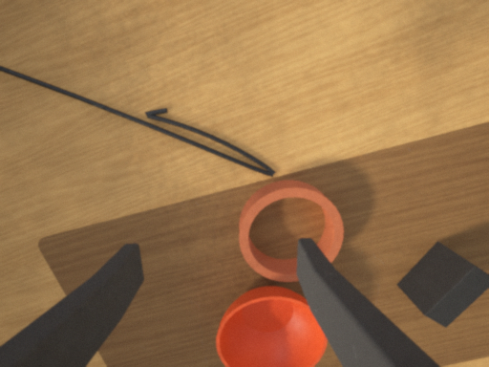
Prompt: To point my fingers straight at the box near [443, 284], up or down in my image?
Response: Down.

Prompt: Is the target, the bowl near [269, 331], left or right of where the fingers are?
Response: Right.

Prompt: does the tool need to go right to center on the box near [443, 284]
Response: Yes.

Prompt: How far does the hand have to reach forward to get level with the roll of tape near [287, 266]?
Response: 103 mm.

